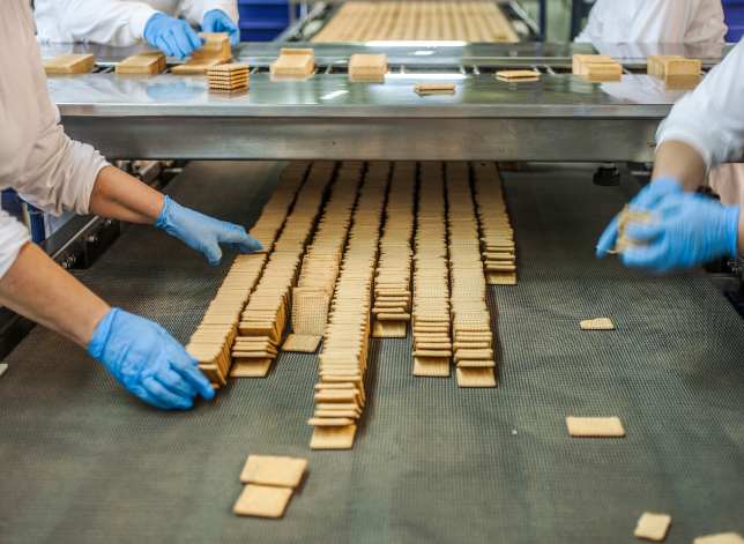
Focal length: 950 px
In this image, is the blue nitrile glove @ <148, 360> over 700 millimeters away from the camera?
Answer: yes
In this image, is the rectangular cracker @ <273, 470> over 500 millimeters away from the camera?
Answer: yes
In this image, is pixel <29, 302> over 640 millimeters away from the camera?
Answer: yes
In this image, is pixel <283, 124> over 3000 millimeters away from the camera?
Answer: no
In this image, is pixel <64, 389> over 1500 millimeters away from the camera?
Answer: no
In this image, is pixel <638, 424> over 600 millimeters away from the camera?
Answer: yes
